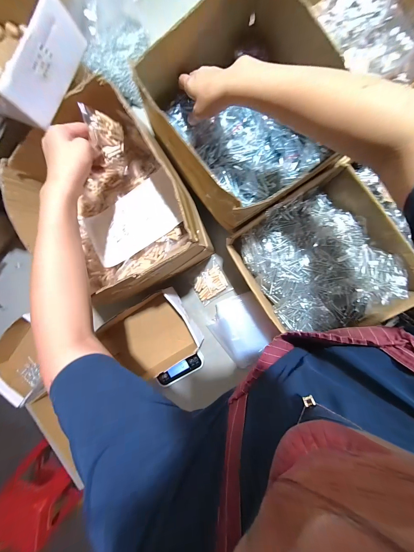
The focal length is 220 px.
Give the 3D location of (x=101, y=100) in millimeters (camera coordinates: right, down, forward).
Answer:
(-179, -298, 367)

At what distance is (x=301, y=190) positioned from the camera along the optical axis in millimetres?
422

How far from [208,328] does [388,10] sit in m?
0.773

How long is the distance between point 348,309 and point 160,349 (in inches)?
17.46

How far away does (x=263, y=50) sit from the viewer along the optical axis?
43.9 cm

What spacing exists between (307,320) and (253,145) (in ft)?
1.332

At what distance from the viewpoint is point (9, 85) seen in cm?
28.2

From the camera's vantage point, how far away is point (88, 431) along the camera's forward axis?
0.708 ft

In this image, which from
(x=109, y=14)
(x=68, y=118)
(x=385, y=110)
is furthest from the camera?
(x=109, y=14)

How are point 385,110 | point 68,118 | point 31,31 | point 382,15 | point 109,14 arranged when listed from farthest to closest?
point 109,14, point 382,15, point 68,118, point 31,31, point 385,110

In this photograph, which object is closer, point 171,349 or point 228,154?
point 228,154

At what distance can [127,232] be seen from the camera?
18.66 inches

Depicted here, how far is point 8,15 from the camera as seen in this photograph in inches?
14.38

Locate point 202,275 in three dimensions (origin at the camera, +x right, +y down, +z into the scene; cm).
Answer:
(-1.3, 0.0, 56.3)

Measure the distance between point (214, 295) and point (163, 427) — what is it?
356mm

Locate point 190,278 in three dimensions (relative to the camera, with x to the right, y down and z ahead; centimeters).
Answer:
(-4.3, 0.6, 55.4)

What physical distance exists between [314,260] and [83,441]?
45.1 centimetres

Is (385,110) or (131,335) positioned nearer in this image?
(385,110)

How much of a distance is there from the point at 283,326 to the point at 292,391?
0.240 m

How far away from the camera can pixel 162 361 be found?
1.845 feet

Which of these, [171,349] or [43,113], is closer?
[43,113]

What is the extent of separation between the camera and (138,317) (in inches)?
22.62

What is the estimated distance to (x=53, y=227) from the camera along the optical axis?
301 millimetres
